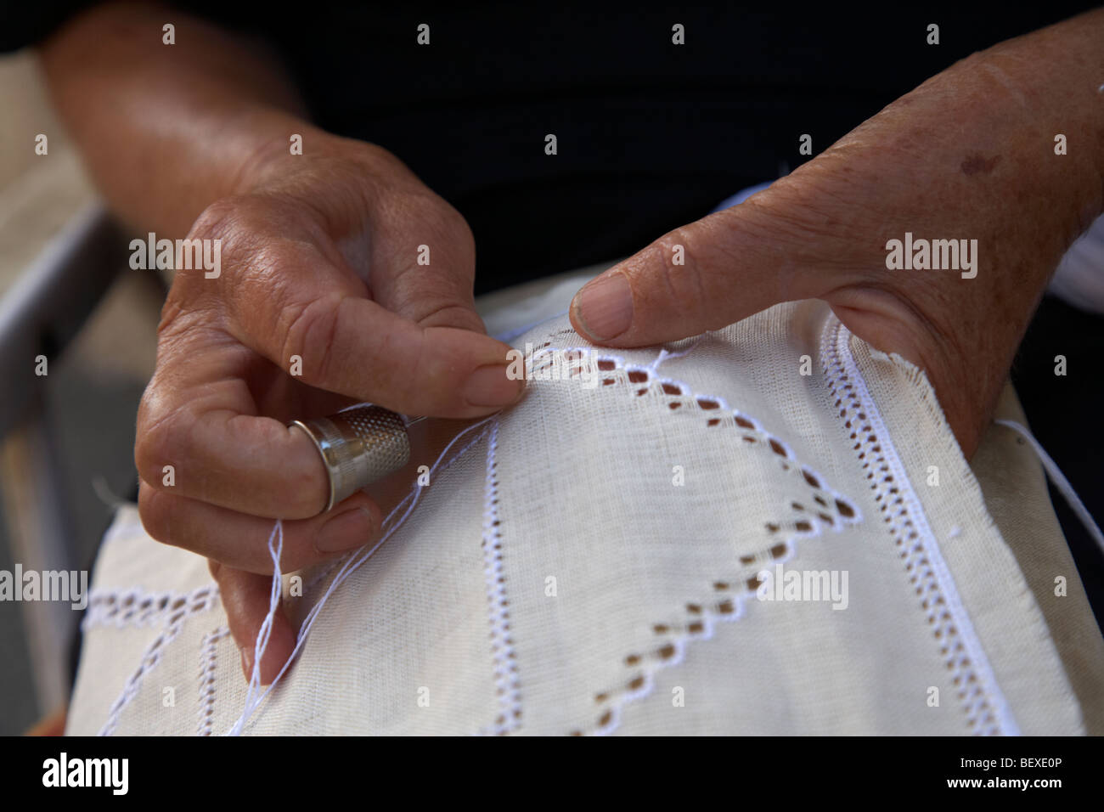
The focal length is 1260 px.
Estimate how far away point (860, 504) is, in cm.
26.7
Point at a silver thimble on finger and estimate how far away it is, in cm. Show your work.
Location: (357, 448)
Opposite edges: (323, 458), (407, 434)
Span in pixels = sqrt((407 - 323)^2 + (458 - 434)^2) = 87 px
Actual span ≈ 1.9 cm
Distance = focal length * actual span / span in pixels = 1260 * 1.9 / 87 = 27.5 cm
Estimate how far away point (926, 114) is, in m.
0.289
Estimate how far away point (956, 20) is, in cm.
35.6
